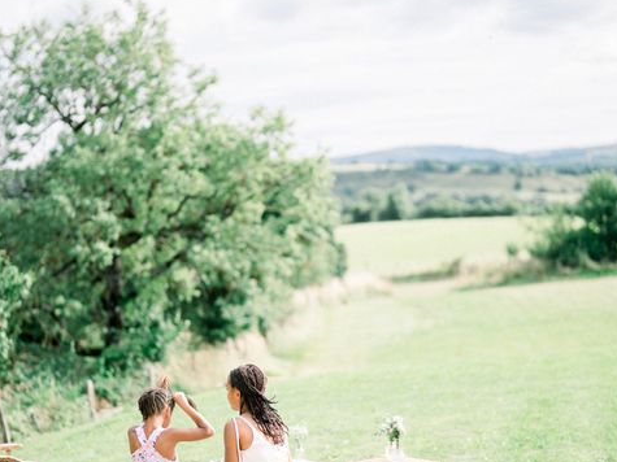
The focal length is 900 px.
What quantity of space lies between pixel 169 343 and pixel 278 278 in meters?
6.19

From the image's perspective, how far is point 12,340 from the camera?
20017 millimetres

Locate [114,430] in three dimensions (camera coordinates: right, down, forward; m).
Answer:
(-3.33, 3.43, 15.33)

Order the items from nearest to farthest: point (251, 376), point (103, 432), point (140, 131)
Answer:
1. point (251, 376)
2. point (103, 432)
3. point (140, 131)

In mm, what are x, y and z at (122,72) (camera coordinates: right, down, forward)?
(-4979, -4261, 24182)

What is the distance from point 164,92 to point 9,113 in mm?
4120

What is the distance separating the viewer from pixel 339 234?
7298 centimetres

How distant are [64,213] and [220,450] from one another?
435 inches

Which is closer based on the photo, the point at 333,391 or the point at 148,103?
the point at 333,391

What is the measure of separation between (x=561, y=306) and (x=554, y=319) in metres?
2.62

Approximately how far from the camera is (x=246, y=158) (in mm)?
25428

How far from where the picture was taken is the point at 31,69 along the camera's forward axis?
23786 millimetres

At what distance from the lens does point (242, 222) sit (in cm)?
2608

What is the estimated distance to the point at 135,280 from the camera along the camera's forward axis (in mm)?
24462

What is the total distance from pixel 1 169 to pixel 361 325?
17.8m

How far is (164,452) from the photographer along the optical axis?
652 centimetres

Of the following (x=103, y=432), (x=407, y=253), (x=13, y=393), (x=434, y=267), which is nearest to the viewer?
(x=103, y=432)

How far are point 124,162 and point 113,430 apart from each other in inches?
364

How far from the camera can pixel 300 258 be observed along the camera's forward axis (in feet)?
97.7

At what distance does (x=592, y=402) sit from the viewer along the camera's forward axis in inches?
565

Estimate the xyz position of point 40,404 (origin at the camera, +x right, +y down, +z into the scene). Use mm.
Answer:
(-5705, 3695, 18963)

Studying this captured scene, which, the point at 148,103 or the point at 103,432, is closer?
the point at 103,432
